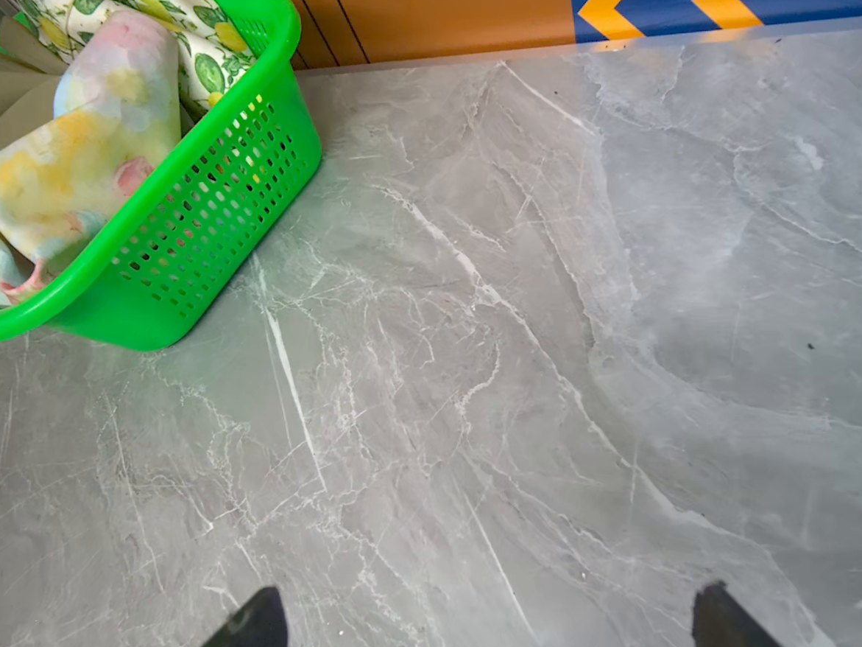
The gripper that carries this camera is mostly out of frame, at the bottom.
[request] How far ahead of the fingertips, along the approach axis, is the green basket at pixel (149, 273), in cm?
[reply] About 21.7 cm.
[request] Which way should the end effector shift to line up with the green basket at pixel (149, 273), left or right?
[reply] Left.
